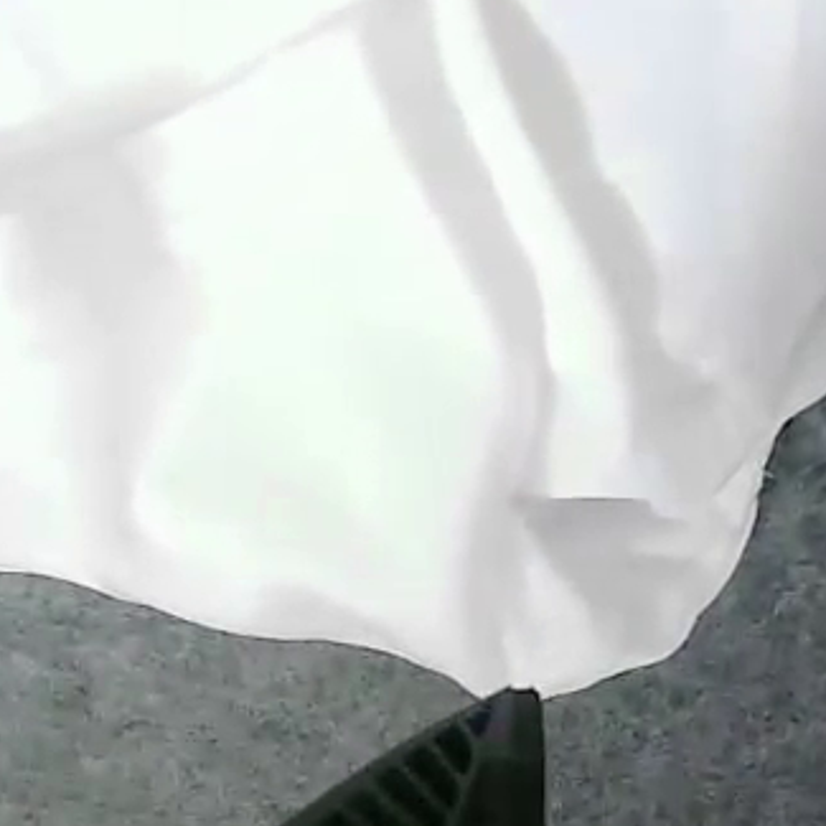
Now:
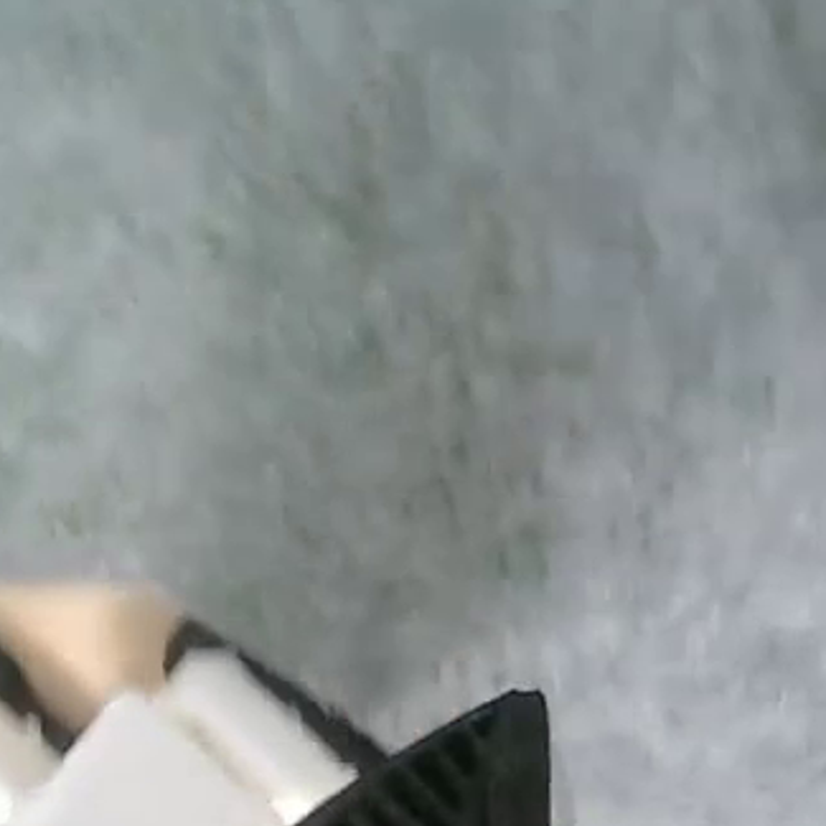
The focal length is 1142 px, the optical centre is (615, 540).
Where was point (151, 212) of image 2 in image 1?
hidden
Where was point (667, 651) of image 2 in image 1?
out of view
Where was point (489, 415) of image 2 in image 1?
out of view
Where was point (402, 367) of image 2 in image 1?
out of view
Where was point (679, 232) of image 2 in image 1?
out of view
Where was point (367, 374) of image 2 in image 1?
out of view
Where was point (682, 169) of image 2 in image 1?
out of view
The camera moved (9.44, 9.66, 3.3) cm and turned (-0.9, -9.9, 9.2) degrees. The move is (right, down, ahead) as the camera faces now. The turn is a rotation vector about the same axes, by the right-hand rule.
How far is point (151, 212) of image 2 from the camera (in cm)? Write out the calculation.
Match in image 1: hidden, so can't triangulate
Depth ≈ 17.6 cm
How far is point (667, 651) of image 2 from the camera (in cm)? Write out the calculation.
Match in image 1: out of view, so can't triangulate
Depth ≈ 20.3 cm
